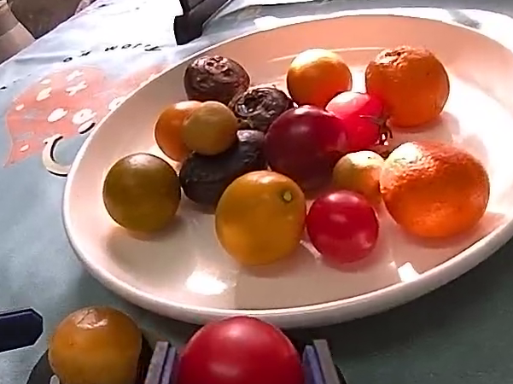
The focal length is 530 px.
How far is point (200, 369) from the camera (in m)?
0.113
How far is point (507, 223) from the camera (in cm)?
16.5
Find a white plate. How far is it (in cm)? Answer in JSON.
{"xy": [499, 113], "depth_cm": 25.0}
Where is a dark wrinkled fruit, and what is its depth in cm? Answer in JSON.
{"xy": [206, 178], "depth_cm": 24.7}
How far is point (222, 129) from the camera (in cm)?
24.1
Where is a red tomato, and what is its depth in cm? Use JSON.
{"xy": [239, 378], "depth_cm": 10.9}
